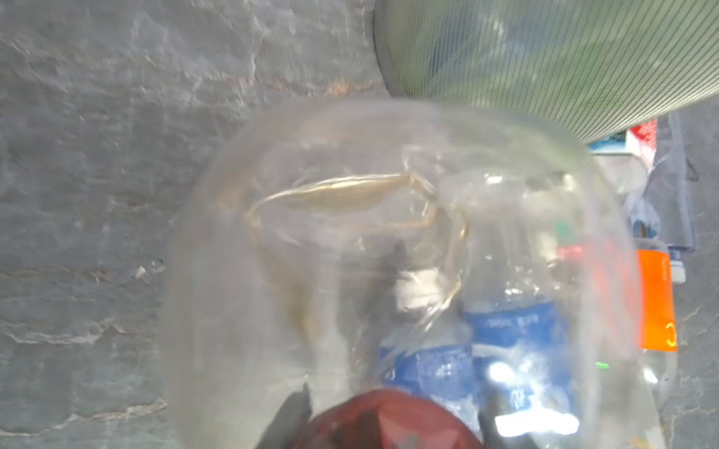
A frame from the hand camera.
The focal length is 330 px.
Which is nearest the camera out of the point at column 38, row 49 and the point at column 702, row 316?
A. the point at column 38, row 49
B. the point at column 702, row 316
A.
how far away is the point at column 307, row 7 from the camera in this shot
A. 41.7 centimetres
B. 26.3 centimetres
C. 16.6 centimetres
B.
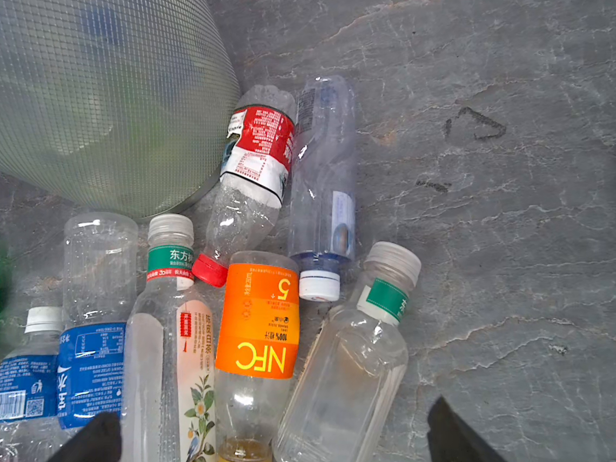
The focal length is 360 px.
Which is nearest the camera out of the point at column 32, row 9 and the point at column 431, row 354?
A. the point at column 32, row 9
B. the point at column 431, row 354
A.
how far away is the point at column 548, row 189 from the camera in this shot
A. 7.5 centimetres
B. 3.7 centimetres
C. 15.4 centimetres
D. 31.4 centimetres
D.
